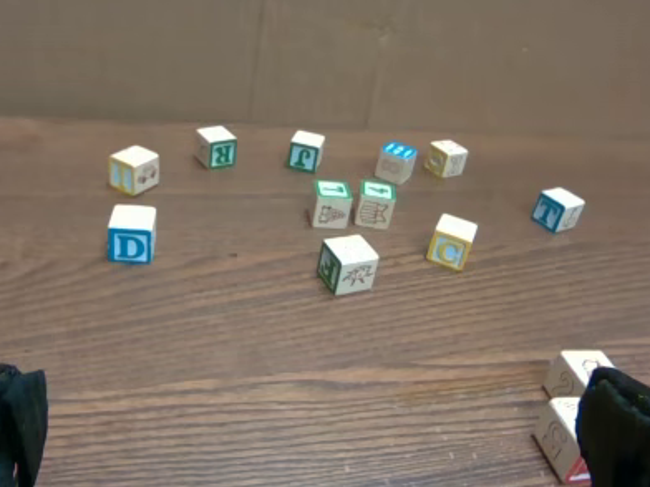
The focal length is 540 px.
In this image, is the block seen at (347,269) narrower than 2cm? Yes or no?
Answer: no
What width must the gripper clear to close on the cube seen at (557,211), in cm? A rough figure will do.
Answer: 4cm
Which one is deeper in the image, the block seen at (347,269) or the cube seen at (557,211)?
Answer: The cube sits farther back.
